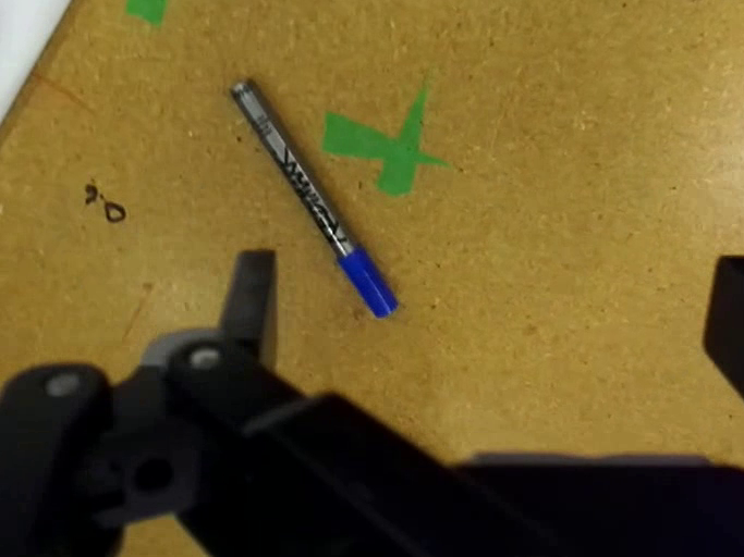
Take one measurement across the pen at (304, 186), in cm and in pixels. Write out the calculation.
Real size: about 16.1 cm
Edges: (236, 84), (389, 313)
Size in the image = sqrt((389 - 236)^2 + (313 - 84)^2) = 275 px
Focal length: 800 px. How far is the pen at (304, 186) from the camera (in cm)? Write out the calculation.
Distance from the camera = focal length * real size / size in the image = 800 * 16.1 / 275 = 46.8 cm
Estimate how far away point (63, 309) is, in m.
0.503
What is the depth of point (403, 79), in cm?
45.0
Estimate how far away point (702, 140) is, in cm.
45.2
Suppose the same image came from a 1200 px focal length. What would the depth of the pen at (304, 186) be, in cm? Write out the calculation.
Distance from the camera = focal length * real size / size in the image = 1200 * 16.1 / 275 = 70.3 cm
